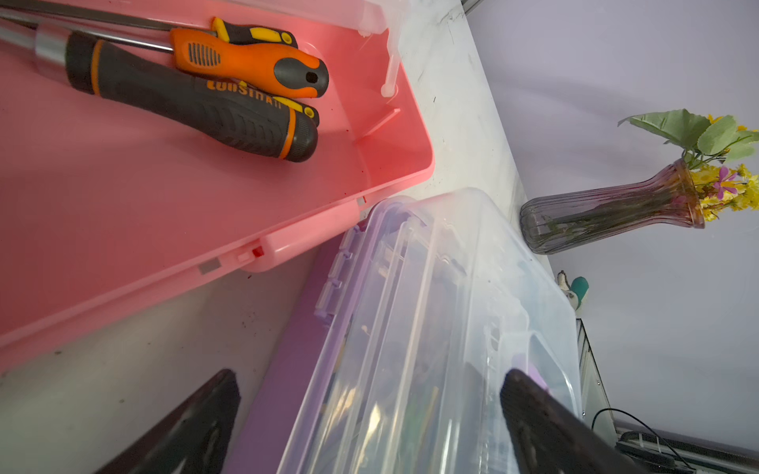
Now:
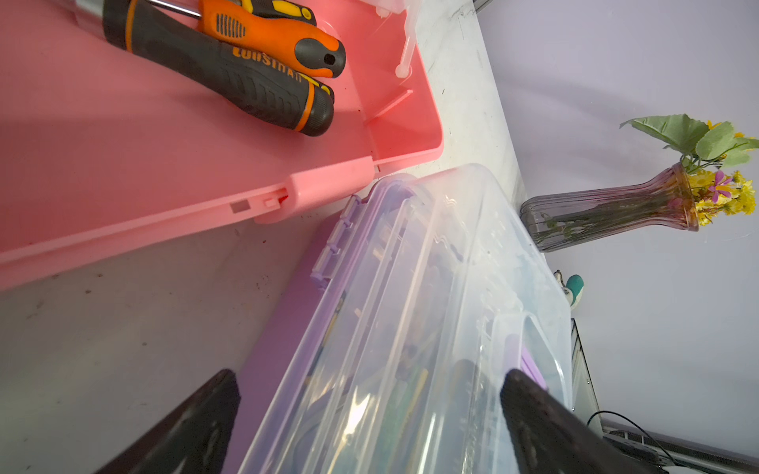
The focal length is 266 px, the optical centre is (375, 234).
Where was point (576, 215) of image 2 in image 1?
[578, 216]
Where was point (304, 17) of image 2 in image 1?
[284, 42]
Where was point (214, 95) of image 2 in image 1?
[192, 129]
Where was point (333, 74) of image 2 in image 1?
[317, 92]
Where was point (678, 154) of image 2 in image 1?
[680, 149]
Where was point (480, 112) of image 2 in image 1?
[474, 117]
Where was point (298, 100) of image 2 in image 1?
[280, 127]
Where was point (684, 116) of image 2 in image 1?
[684, 111]
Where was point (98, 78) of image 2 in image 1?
[66, 124]
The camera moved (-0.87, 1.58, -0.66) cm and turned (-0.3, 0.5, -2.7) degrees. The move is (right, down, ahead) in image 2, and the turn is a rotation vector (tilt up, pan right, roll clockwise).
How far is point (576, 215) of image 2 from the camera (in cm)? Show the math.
Match in image 1: (578, 216)
Lens distortion: small
Without the rotation = (578, 216) rotated by (0.3, -0.5, 2.7) degrees = (575, 224)
Parallax in y = 224 - 215 = 9 px, too small to triangulate
Estimated depth ~ 46.5 cm
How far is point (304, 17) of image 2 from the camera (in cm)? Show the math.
Match in image 1: (284, 42)
Lens distortion: small, but non-square pixels can throw off triangulation
Estimated depth ~ 20.1 cm
